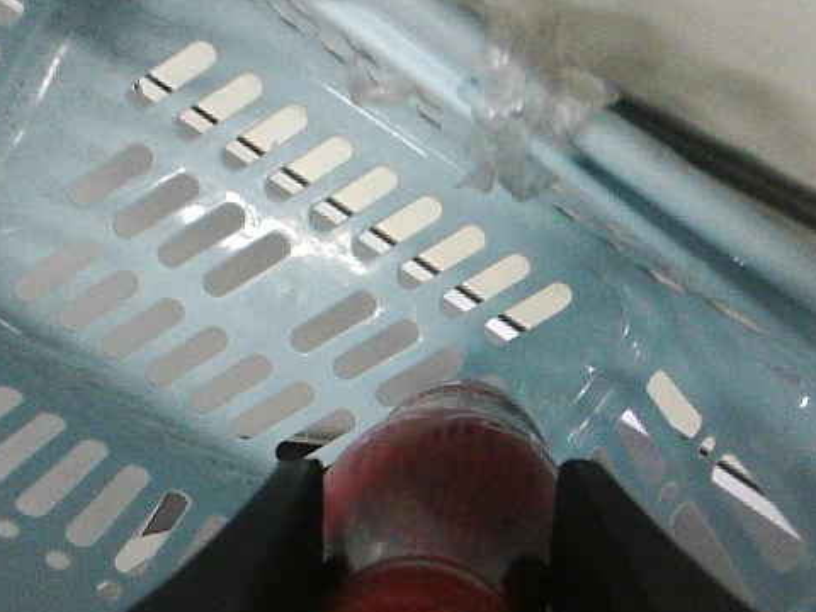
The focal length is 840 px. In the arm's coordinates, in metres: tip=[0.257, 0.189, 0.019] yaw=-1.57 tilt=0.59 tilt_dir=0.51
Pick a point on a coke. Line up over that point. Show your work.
Coke: at (441, 493)
Going straight down, the gripper lands at: (439, 520)
Error right in the picture ~ 0.001 m
Error up in the picture ~ 0.004 m
Picture right, in the arm's axes = (cos(yaw), sin(yaw)) = (cos(-1.57), sin(-1.57)) = (0.001, -1.000)
Picture up, in the arm's axes = (-sin(yaw), cos(yaw)) = (1.000, 0.001)
Move = error right * picture right + error up * picture up = 0.001 * (0.001, -1.000) + 0.004 * (1.000, 0.001) = (0.004, -0.001) m
Goal = tip + move = (0.257, 0.189) + (0.004, -0.001) = (0.261, 0.188) m
Distance to move = sqrt(0.004**2 + (-0.001)**2) = 0.004 m
Lined up already (within 0.02 m)? 0.004 < 0.02, so yes
